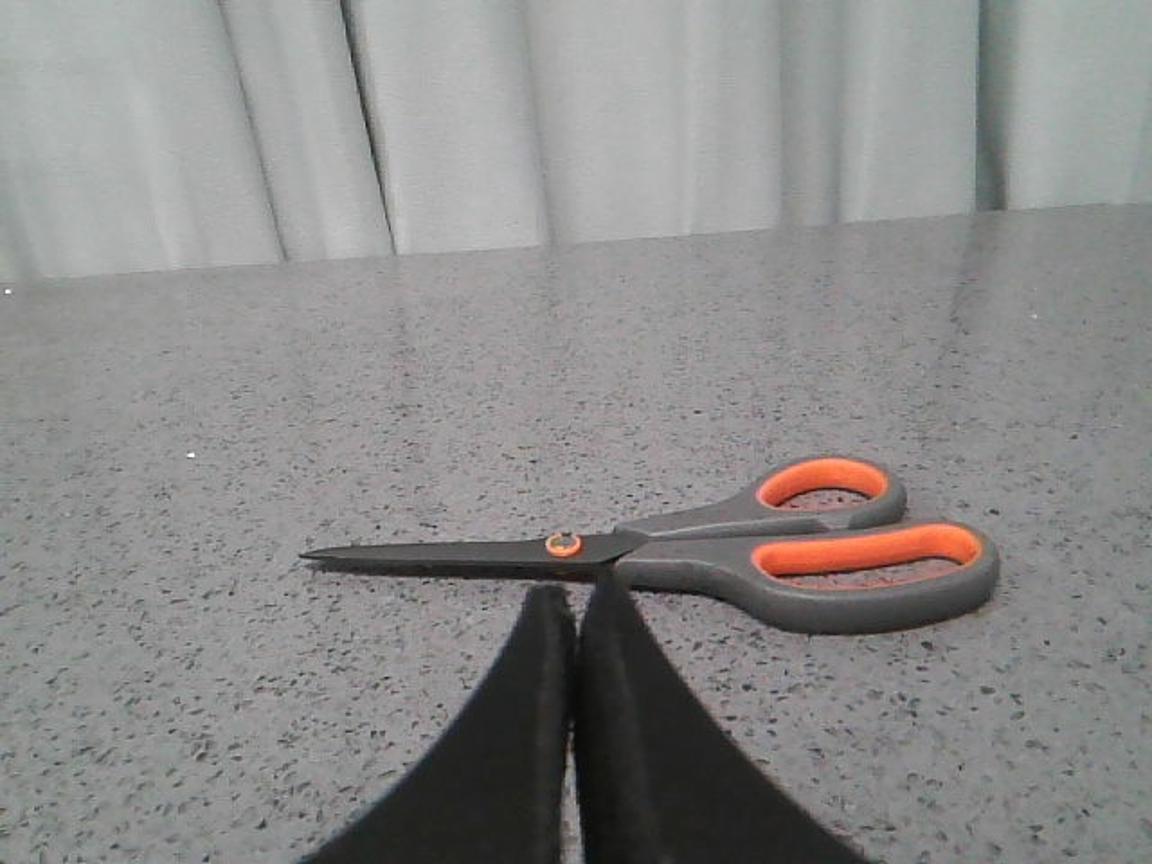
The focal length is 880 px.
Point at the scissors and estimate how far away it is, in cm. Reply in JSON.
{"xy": [758, 549], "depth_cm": 25.3}
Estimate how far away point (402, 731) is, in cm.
21.3
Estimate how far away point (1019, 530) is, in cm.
27.4
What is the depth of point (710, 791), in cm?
7.0
